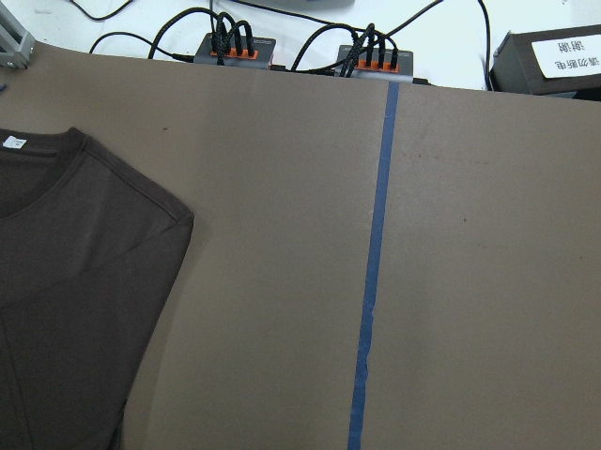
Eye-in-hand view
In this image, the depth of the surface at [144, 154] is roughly 42 cm.
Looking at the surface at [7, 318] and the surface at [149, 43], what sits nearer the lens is the surface at [7, 318].
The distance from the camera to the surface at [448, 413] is 34 cm.
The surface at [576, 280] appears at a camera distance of 36 cm.
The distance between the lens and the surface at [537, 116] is 41 cm.
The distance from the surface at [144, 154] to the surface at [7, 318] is 19 cm.
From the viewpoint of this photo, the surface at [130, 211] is 40 cm away.
